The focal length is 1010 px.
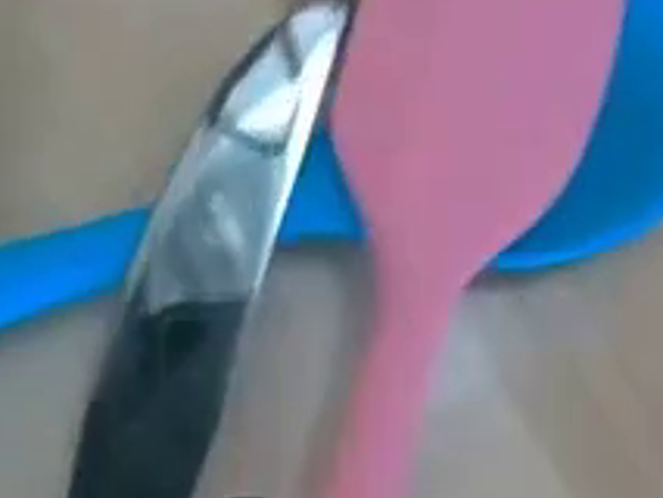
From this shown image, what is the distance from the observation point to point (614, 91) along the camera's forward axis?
0.542 ft

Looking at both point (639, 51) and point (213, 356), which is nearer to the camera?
point (213, 356)

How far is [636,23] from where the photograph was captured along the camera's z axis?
167 millimetres

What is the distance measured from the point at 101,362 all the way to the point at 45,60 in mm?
53

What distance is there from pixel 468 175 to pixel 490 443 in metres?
0.043

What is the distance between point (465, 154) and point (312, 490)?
0.057m

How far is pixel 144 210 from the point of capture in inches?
5.96

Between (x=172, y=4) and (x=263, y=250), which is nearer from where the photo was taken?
(x=263, y=250)

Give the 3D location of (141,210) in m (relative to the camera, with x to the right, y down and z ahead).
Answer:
(-0.029, -0.006, 0.151)

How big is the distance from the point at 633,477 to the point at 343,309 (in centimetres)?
5.4

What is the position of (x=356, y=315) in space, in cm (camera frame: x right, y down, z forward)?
(0.4, 1.1, 16.4)

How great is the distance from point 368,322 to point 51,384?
51 mm

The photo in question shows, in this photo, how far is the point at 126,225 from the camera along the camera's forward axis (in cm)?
15.1

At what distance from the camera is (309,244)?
16.6cm

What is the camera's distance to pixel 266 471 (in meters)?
0.158

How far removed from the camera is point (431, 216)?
0.498 feet

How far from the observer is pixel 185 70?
169 mm

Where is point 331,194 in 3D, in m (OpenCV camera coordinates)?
(0.000, -0.008, 0.154)

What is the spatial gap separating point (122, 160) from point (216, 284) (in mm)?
31

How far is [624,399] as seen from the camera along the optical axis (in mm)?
168
